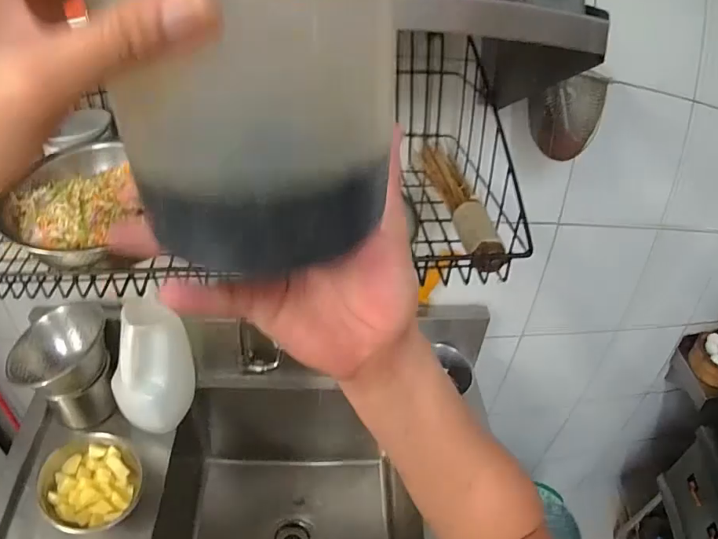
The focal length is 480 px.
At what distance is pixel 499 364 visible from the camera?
3.605 ft

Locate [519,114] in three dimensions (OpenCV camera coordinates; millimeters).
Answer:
(291, -262, 777)

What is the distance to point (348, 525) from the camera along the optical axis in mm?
987

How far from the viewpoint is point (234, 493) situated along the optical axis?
3.421 ft

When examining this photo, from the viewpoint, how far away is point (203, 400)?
1.005 m

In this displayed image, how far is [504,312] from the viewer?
3.315 feet

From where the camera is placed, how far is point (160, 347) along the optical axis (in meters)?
0.760

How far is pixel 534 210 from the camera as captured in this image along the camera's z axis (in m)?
0.864

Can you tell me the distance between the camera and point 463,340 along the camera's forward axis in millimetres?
974

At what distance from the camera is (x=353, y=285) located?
0.887ft

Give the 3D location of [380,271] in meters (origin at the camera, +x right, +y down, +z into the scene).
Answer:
(0.012, 0.001, 0.270)
